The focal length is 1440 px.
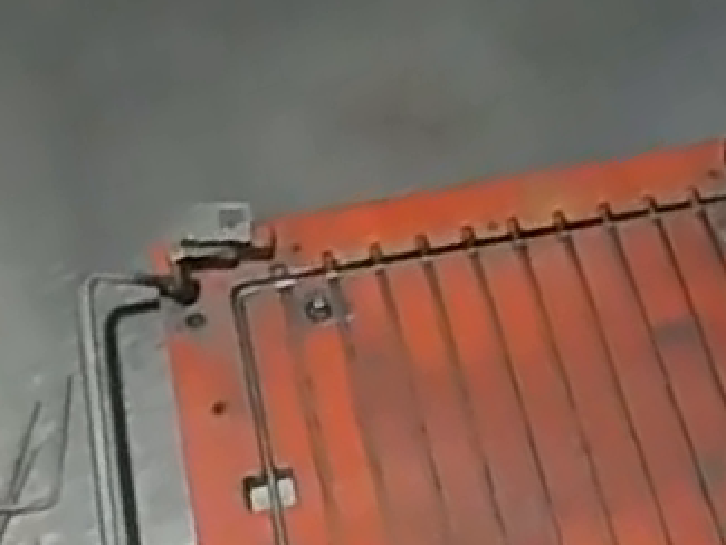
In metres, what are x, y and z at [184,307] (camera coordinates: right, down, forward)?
(-0.073, 0.014, 0.593)

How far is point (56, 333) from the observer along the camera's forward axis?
1.970 ft

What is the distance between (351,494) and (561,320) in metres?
0.114

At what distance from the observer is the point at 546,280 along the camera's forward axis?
1.951 feet

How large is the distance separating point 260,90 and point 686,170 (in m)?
0.195

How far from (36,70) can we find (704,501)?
37.0cm

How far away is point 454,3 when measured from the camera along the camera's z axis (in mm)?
698

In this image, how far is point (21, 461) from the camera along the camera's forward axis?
57.1 centimetres

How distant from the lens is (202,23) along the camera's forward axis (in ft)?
2.270

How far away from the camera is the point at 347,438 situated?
1.836 ft

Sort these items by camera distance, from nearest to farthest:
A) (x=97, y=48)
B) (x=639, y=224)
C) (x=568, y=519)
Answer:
(x=568, y=519)
(x=639, y=224)
(x=97, y=48)

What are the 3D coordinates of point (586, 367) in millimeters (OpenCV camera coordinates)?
(90, 38, 573)

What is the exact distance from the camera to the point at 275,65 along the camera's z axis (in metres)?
0.668

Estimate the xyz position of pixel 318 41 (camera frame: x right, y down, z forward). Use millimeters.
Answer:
(-20, -108, 679)

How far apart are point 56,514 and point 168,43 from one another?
0.789ft

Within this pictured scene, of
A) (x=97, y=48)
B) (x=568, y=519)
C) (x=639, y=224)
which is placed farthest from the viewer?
(x=97, y=48)

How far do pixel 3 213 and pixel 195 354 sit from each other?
0.404ft

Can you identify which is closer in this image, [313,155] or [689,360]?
[689,360]

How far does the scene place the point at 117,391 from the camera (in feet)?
1.927

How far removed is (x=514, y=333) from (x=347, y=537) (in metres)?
0.109

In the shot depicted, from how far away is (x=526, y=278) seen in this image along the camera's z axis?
0.594 m

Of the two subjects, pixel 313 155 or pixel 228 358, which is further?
pixel 313 155
